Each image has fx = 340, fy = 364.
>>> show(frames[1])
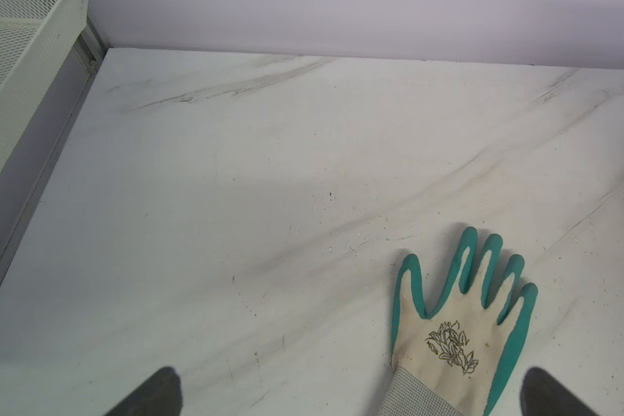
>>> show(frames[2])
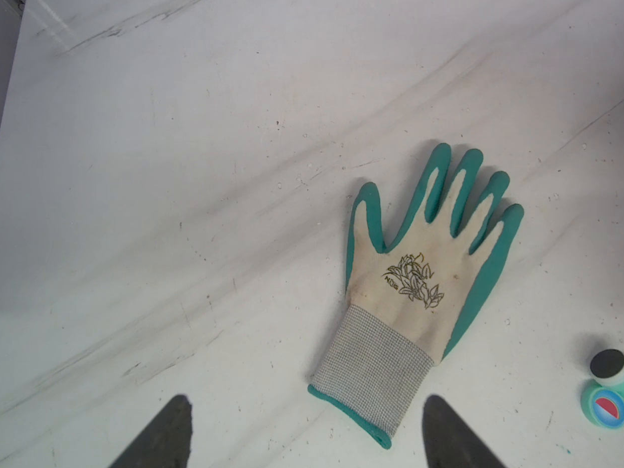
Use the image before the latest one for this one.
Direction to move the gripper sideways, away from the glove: left.
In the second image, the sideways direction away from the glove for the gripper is left.
